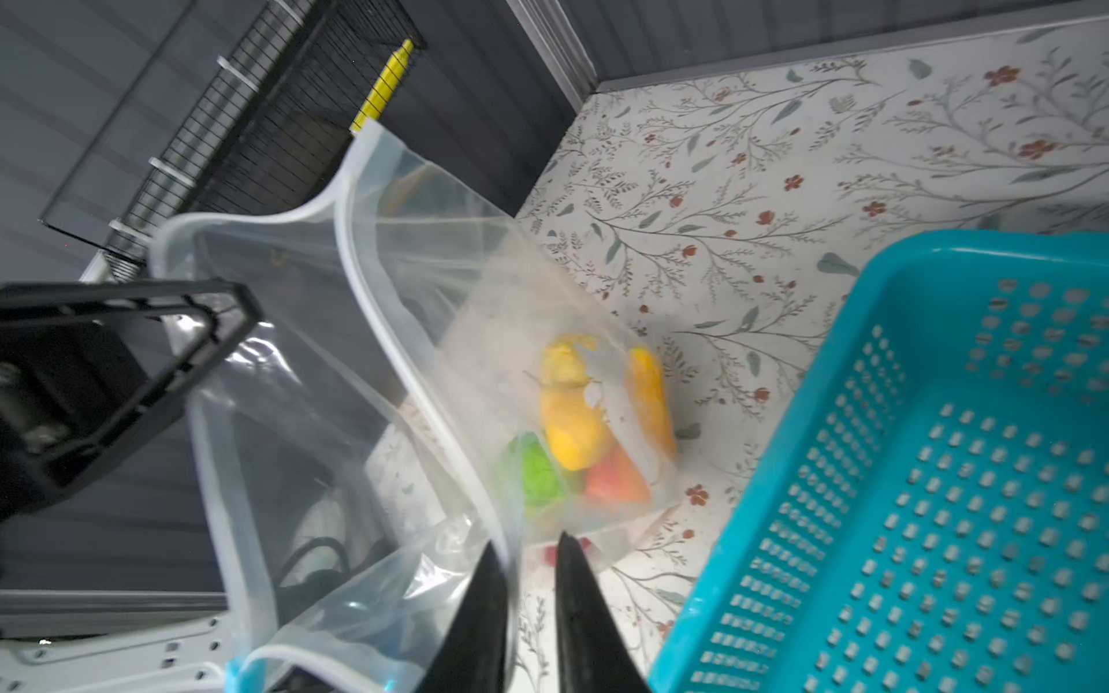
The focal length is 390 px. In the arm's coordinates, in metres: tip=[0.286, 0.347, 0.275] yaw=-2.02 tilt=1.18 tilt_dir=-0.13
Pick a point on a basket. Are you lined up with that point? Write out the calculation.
Basket: at (910, 556)
Going straight down, the gripper lands at: (717, 592)
Offset right in the picture ≈ 0.088 m
Offset up in the picture ≈ 0.018 m
Picture right, in the arm's axes = (cos(yaw), sin(yaw)) = (cos(-2.02), sin(-2.02)) = (-0.434, -0.901)
Picture up, in the arm's axes = (-sin(yaw), cos(yaw)) = (0.901, -0.434)
Move = offset right * picture right + offset up * picture up = 0.088 * (-0.434, -0.901) + 0.018 * (0.901, -0.434) = (-0.022, -0.087) m
New position = tip + move = (0.286, 0.347) + (-0.022, -0.087) = (0.264, 0.260) m
Distance to move = sqrt((-0.022)^2 + (-0.087)^2) = 0.090 m
Lined up (within 0.02 m)? 0.090 >= 0.02, so no
